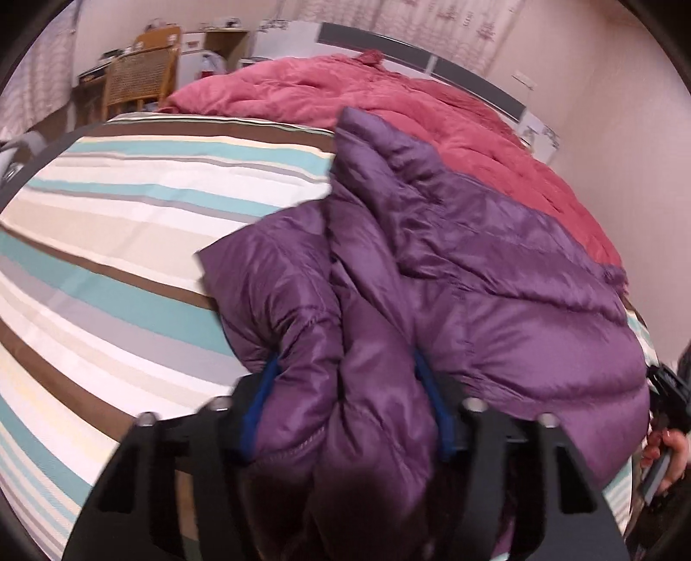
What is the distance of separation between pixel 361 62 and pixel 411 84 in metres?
0.356

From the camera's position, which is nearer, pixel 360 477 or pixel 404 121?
pixel 360 477

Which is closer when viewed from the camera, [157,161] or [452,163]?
[157,161]

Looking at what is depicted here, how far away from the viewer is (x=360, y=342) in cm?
10.3

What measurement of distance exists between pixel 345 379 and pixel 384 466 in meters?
0.036

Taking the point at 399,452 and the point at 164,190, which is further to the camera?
the point at 164,190

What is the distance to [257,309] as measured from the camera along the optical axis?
114 millimetres

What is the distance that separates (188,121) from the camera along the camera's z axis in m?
0.273

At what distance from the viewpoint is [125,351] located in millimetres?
103

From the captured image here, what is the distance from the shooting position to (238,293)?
0.398 feet

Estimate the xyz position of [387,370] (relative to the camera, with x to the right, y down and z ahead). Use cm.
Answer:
(1.7, 3.1, 9.5)

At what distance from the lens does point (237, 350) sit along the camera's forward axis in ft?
0.401

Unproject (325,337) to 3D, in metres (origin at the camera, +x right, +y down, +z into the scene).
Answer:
(-0.007, 0.019, 0.104)

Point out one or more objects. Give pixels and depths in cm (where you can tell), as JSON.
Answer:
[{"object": "crumpled pink duvet", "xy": [389, 104], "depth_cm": 54.2}, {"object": "striped bed sheet", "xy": [130, 242], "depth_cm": 14.2}, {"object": "dark headboard", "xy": [432, 56]}, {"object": "wicker chair", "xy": [138, 78]}]

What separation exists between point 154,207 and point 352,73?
0.948 meters

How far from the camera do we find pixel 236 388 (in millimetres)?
83

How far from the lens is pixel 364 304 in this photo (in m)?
0.119

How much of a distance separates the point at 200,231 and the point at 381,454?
0.565 ft
